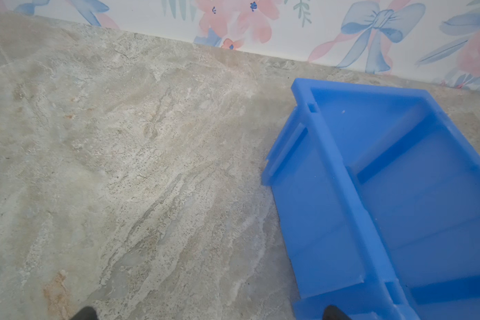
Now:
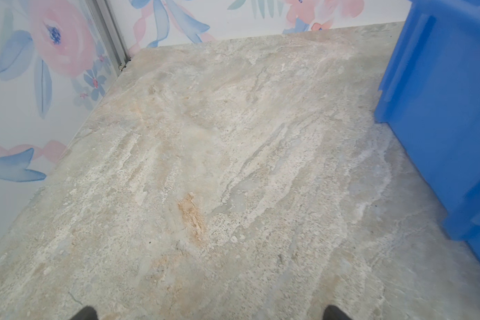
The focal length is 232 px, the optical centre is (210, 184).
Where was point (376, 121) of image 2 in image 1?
[262, 182]
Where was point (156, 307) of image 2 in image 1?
out of view
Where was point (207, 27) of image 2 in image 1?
[105, 8]
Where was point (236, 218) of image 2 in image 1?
[116, 306]
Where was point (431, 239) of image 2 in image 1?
[283, 319]
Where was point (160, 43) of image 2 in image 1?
[37, 10]
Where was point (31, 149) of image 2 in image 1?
out of view
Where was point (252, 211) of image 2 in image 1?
[133, 295]
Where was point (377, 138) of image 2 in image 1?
[260, 203]
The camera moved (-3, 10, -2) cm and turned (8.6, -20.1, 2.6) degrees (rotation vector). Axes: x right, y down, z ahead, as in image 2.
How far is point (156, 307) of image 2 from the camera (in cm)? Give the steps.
In image 1: out of view, so can't triangulate
Depth ~ 18.1 cm
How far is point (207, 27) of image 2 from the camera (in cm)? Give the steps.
In image 1: (105, 8)
Lens distortion: small, but non-square pixels can throw off triangulation
Depth ~ 48.5 cm
